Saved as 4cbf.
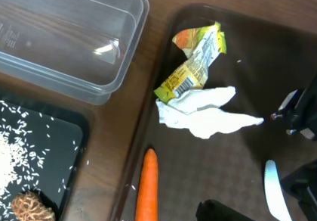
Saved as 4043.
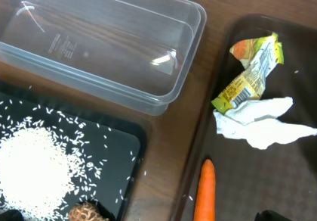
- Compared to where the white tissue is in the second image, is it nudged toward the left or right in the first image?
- left
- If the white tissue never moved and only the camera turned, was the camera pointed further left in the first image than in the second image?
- no
